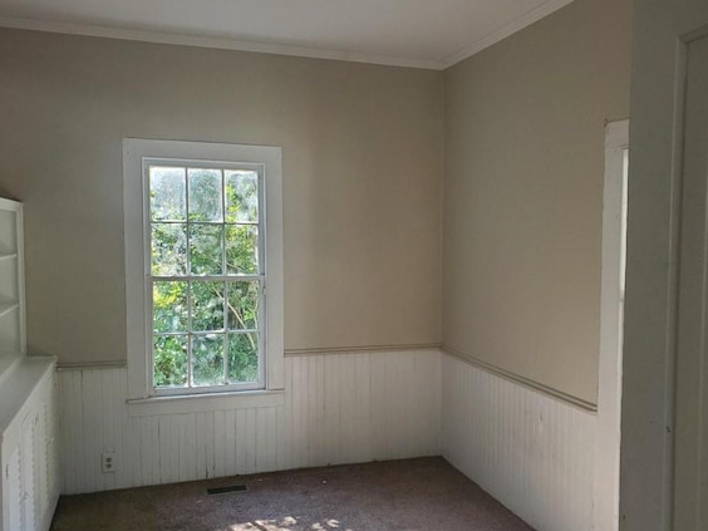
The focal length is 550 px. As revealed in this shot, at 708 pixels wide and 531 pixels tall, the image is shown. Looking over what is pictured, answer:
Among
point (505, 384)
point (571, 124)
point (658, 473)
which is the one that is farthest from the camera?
point (505, 384)

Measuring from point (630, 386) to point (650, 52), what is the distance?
0.56 m

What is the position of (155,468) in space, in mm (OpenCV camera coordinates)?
(-1266, 1293, 3486)

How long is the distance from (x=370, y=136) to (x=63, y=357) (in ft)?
8.01

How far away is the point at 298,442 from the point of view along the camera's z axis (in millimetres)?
3790

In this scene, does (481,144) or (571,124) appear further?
(481,144)

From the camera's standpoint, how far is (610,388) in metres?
2.55

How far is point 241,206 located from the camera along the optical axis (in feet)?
12.0

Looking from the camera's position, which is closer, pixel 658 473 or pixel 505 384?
pixel 658 473

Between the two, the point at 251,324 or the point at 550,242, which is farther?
the point at 251,324

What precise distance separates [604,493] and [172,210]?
2868 millimetres

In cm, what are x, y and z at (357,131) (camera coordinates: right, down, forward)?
(2, -93, 384)

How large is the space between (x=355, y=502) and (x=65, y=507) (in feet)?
5.56

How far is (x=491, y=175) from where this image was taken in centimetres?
346

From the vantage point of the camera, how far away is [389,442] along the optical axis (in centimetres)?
398

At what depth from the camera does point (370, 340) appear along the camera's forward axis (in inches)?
155

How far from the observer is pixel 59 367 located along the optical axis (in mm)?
3312

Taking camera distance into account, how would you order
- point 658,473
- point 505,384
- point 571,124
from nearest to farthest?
point 658,473 < point 571,124 < point 505,384

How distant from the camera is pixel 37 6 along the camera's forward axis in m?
2.99

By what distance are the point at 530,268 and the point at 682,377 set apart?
7.61 ft

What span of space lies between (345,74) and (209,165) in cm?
112

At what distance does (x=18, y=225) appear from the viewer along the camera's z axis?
3.16 metres

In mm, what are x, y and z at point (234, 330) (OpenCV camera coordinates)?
(-801, 436, 3680)
